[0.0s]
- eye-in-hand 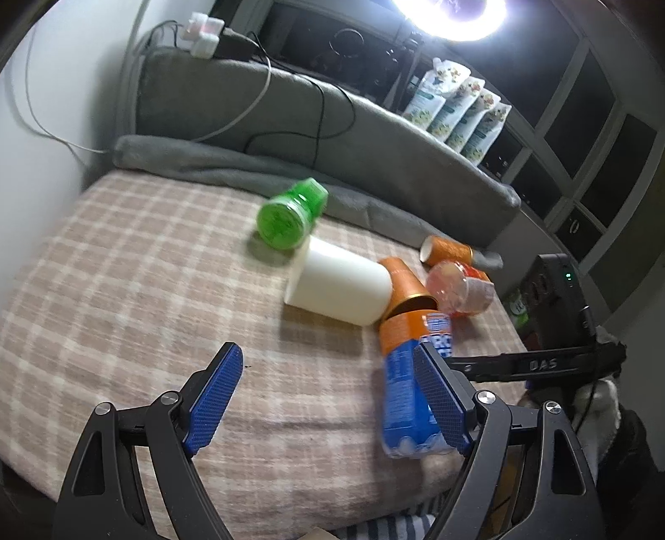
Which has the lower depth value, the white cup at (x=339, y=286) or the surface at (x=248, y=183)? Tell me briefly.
Closer: the white cup at (x=339, y=286)
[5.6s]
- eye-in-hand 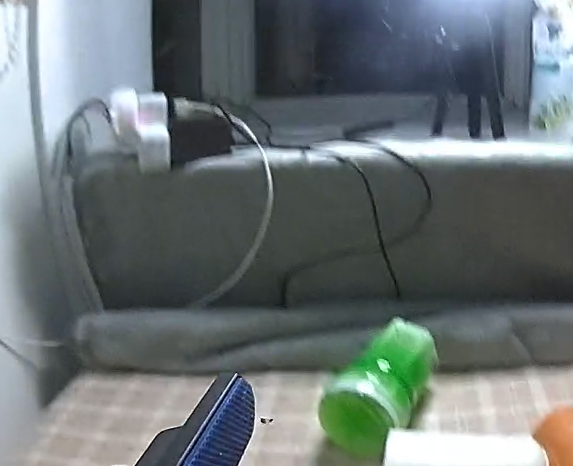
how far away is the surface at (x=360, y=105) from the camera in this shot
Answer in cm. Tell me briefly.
Close to 121.2 cm.
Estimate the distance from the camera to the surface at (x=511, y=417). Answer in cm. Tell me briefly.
Somewhere near 36.3 cm.
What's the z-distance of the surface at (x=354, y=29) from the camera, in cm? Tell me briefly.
Somewhere near 117.1 cm.
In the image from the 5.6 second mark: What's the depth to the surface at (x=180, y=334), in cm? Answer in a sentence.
I'd say 48.6 cm.
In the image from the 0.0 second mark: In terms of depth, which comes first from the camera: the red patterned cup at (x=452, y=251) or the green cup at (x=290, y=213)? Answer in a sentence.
The green cup is nearer.
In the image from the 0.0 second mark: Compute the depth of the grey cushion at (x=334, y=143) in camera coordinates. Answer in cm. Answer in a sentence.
I'd estimate 39.3 cm.
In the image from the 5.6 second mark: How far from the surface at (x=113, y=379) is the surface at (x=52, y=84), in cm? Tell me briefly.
Best guess: 33.6 cm.
